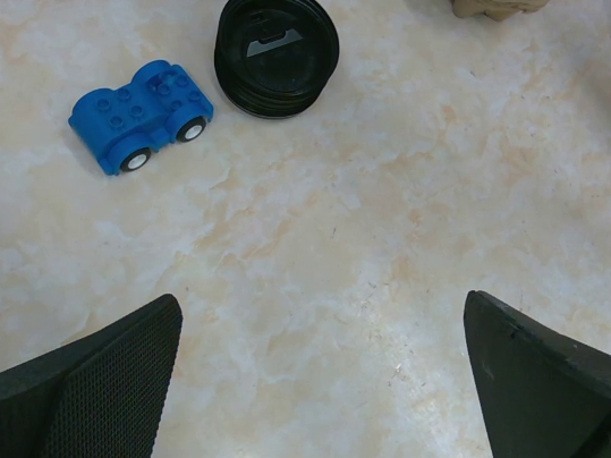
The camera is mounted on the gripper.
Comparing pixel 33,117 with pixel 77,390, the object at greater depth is pixel 33,117.
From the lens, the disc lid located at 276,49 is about 381 millimetres away.
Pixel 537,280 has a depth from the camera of 415 millimetres.
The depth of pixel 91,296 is 341 millimetres.
